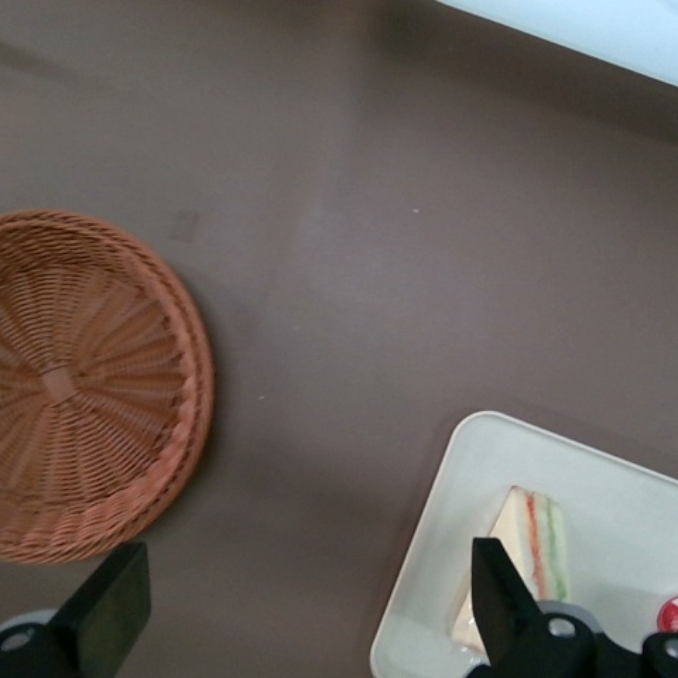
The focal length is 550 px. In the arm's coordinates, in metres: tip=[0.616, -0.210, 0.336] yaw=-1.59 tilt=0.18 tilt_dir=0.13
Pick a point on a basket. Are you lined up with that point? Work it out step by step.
Basket: at (52, 380)
Where the gripper would land: (343, 409)
Error right in the image ≈ -0.262 m
Error up in the image ≈ 0.030 m
Image right, in the arm's axes = (cos(yaw), sin(yaw)) = (cos(-1.59), sin(-1.59)) = (-0.019, -1.000)
Image up, in the arm's axes = (-sin(yaw), cos(yaw)) = (1.000, -0.019)
Move = error right * image right + error up * image up = -0.262 * (-0.019, -1.000) + 0.030 * (1.000, -0.019) = (0.035, 0.261) m
Goal = tip + move = (0.616, -0.210) + (0.035, 0.261) = (0.651, 0.051) m
Distance to move = sqrt(0.035^2 + 0.261^2) = 0.263 m
Lined up (within 0.02 m)? 0.263 >= 0.02, so no
